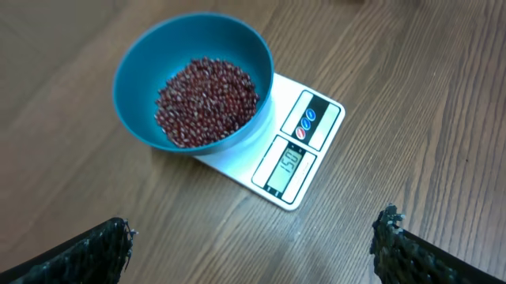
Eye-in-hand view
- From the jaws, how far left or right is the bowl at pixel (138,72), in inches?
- 5.3 inches to the left.
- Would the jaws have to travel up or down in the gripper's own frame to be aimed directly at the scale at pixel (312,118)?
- Down.
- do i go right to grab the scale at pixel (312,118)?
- Yes.
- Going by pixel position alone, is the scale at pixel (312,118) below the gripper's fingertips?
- No.
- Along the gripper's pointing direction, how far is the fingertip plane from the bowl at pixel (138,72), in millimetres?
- Approx. 231 millimetres.
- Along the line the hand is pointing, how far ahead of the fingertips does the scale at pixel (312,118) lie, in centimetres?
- Approx. 23.3 centimetres.
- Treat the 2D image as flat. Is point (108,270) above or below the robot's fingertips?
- Below.
